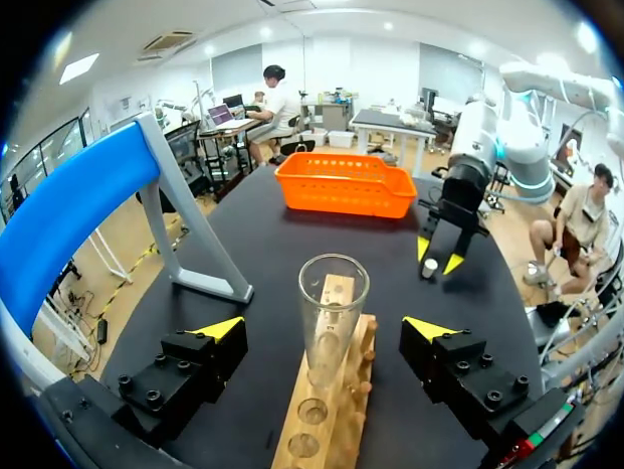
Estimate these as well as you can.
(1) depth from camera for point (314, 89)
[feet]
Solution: ~13.6 feet
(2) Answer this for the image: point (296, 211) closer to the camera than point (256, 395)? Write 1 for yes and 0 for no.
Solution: 0
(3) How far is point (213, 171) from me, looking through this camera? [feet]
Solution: ~7.1 feet
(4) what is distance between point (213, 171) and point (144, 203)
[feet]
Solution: ~7.4 feet
